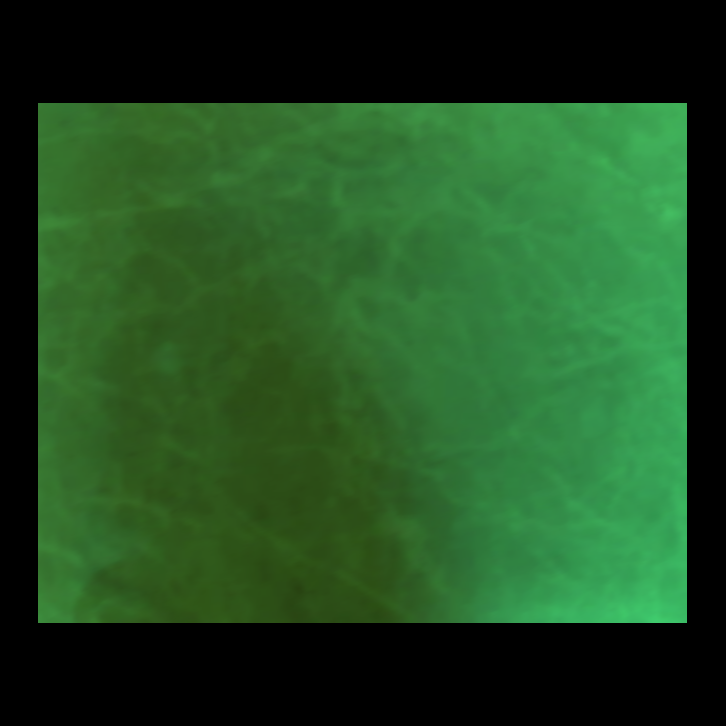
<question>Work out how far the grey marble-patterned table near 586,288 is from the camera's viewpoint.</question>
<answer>92 mm</answer>
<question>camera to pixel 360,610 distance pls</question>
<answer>93 mm</answer>
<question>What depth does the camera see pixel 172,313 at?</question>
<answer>87 mm</answer>
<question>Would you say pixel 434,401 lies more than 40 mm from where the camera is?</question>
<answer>Yes</answer>
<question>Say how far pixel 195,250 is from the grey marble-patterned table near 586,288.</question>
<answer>57 mm</answer>
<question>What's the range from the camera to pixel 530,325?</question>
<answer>92 mm</answer>
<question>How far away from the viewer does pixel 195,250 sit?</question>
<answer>87 mm</answer>
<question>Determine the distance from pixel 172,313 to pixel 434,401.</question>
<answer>39 mm</answer>
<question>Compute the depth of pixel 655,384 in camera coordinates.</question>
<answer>94 mm</answer>
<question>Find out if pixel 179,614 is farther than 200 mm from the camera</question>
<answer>No</answer>
